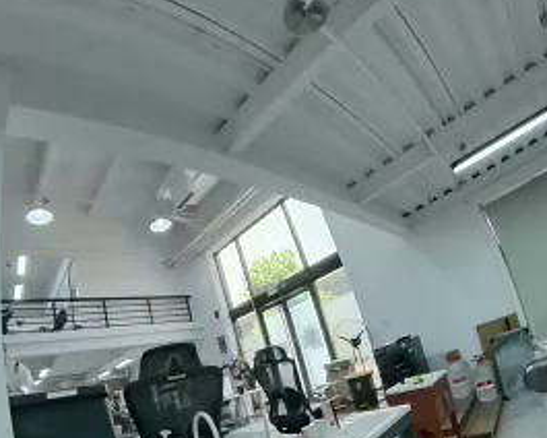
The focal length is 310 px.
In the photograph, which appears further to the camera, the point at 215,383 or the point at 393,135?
the point at 393,135

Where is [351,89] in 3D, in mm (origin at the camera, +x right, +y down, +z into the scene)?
(614, -995, 2521)

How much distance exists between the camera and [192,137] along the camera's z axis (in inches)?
83.82

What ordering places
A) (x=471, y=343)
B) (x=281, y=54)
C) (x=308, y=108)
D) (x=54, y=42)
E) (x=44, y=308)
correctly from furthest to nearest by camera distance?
(x=44, y=308) > (x=471, y=343) > (x=308, y=108) > (x=281, y=54) > (x=54, y=42)

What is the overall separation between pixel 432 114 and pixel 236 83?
6.630 feet

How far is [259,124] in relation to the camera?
87.35 inches

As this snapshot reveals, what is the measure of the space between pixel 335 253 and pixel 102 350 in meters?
5.16

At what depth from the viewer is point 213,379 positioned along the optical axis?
4.734 feet

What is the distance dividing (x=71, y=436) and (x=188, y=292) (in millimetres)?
7321

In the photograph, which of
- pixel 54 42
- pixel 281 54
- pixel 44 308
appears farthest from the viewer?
pixel 44 308

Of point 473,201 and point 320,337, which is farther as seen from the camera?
point 320,337

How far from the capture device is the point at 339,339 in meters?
5.76

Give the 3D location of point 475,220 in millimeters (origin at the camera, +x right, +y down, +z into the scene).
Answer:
(3116, -125, 4791)

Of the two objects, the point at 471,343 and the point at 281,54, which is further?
the point at 471,343

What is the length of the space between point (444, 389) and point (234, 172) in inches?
107.82

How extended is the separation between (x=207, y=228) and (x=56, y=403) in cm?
659.6

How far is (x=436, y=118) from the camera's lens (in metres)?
3.19

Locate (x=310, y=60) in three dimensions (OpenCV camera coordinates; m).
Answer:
(0.244, -0.946, 1.939)

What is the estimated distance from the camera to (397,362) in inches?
170.89

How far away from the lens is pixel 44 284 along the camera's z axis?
5.53 m

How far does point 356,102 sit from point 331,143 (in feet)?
1.56

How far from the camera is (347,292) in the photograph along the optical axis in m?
5.93

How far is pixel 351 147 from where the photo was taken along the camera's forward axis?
3209 mm
